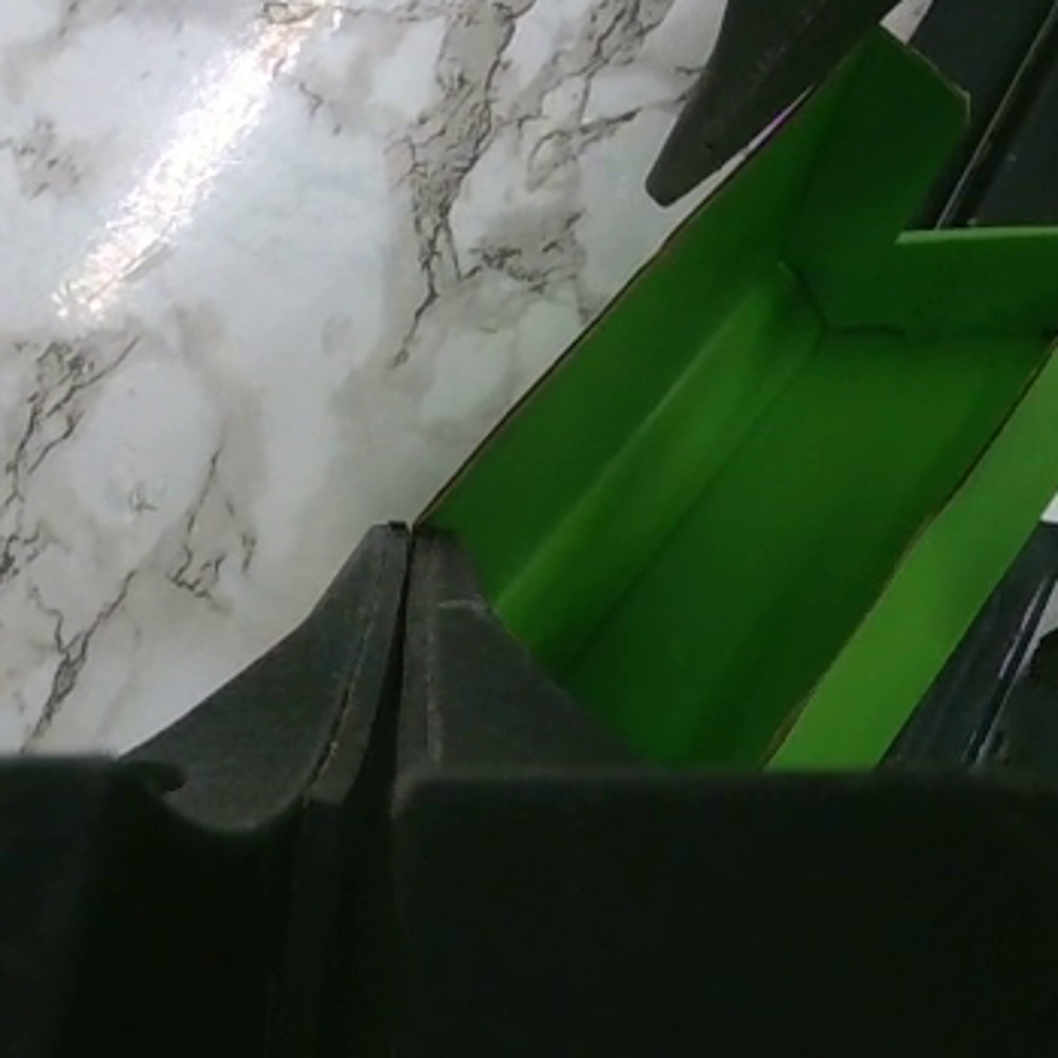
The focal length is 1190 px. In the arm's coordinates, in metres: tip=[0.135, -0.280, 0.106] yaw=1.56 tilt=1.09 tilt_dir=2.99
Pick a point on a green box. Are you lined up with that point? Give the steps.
Green box: at (765, 495)
Where the gripper would land if lowered straight down: (312, 586)
Error right in the picture ≈ 0.086 m
Error up in the picture ≈ 0.017 m
Picture right, in the arm's axes = (cos(yaw), sin(yaw)) = (cos(1.56), sin(1.56)) = (0.011, 1.000)
Picture up, in the arm's axes = (-sin(yaw), cos(yaw)) = (-1.000, 0.011)
Move = error right × picture right + error up × picture up = 0.086 × (0.011, 1.000) + 0.017 × (-1.000, 0.011) = (-0.016, 0.086) m
Goal = tip + move = (0.135, -0.280) + (-0.016, 0.086) = (0.119, -0.194) m
Length of the move = √((-0.016)² + 0.086²) = 0.087 m
Lined up (within 0.02 m)? 0.087 ≥ 0.02, so no
